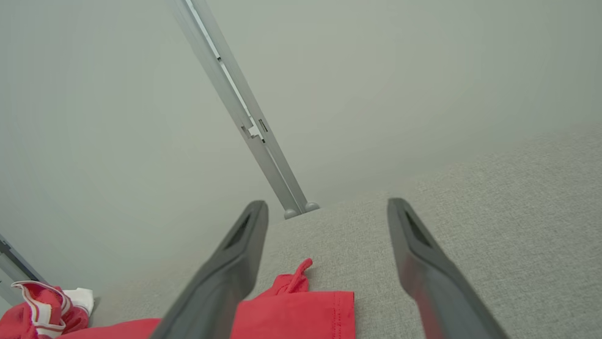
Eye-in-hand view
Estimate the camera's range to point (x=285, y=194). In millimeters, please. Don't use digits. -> Eight hundred sixty-four millimetres
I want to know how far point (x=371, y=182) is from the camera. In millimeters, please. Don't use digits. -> Eight hundred one millimetres
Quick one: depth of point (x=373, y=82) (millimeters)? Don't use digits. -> Seven hundred two millimetres
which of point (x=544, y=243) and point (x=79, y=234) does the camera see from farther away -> Point (x=79, y=234)
